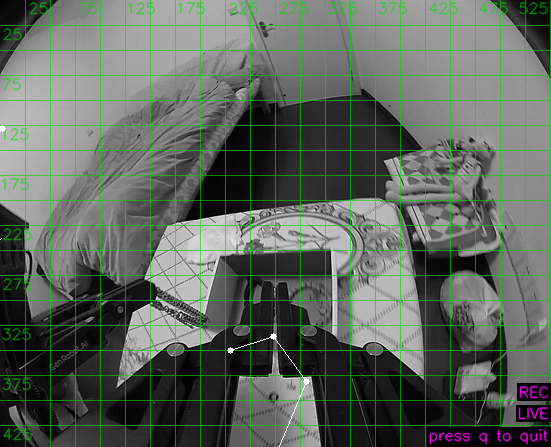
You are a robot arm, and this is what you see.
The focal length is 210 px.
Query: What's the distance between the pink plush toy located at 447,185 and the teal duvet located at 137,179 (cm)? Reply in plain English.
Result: The real-world distance between the pink plush toy located at 447,185 and the teal duvet located at 137,179 is approximately 104.4 centimetres.
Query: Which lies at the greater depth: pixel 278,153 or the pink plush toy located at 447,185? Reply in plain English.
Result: Of pixel 278,153 and the pink plush toy located at 447,185, the one farther from the camera is pixel 278,153.
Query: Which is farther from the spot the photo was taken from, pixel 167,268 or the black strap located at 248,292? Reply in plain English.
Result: Measured from the camera, the farther of pixel 167,268 and the black strap located at 248,292 is pixel 167,268.
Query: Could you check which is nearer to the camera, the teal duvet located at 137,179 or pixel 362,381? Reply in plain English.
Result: Out of the teal duvet located at 137,179 and pixel 362,381, closest to the camera is pixel 362,381.
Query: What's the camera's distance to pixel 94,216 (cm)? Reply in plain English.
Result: From the viewpoint of this photo, pixel 94,216 is 41.3 centimetres away.
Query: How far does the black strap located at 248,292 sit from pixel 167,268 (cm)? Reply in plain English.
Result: A straight line from pixel 167,268 to the black strap located at 248,292 would be 22.7 centimetres long.
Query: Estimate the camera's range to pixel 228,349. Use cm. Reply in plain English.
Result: Along the camera's viewing axis, pixel 228,349 is 6.7 centimetres out.
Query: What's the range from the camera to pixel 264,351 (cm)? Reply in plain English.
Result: The camera is separated from pixel 264,351 by 7.1 centimetres.
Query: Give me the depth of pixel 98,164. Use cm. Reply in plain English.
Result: The distance between the lens and pixel 98,164 is 115.0 centimetres.
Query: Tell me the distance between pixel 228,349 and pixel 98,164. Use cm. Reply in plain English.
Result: Pixel 98,164 lies at a distance from pixel 228,349 of about 181.1 centimetres.
